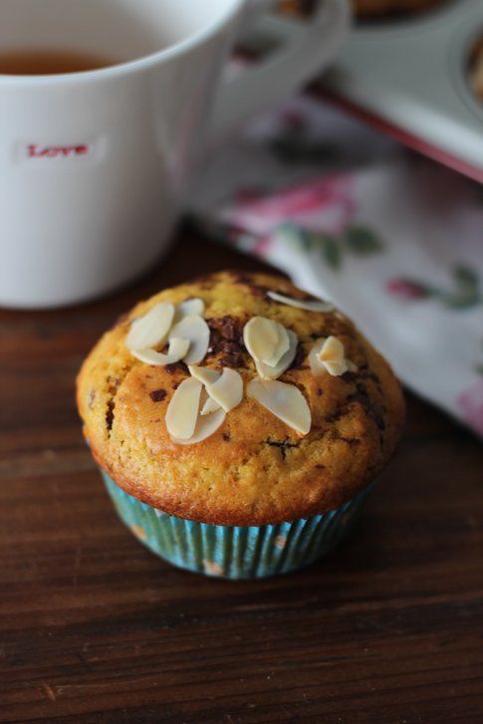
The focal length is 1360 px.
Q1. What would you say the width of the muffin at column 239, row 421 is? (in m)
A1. About 0.072 metres

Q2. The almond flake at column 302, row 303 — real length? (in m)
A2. About 0.016 metres

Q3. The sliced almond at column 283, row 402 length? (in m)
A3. About 0.016 metres

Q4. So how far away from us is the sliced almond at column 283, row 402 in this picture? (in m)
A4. About 0.302 metres

